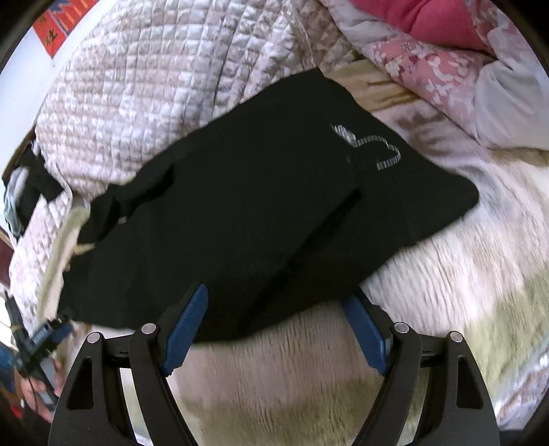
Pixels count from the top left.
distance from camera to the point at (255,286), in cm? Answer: 11.8 cm
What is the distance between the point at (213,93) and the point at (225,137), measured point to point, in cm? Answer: 20.1 cm
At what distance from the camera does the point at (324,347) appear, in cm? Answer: 10.1 cm
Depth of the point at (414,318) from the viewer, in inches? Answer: 2.9 in
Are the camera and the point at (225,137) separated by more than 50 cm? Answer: no
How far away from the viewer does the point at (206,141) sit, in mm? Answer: 256 mm
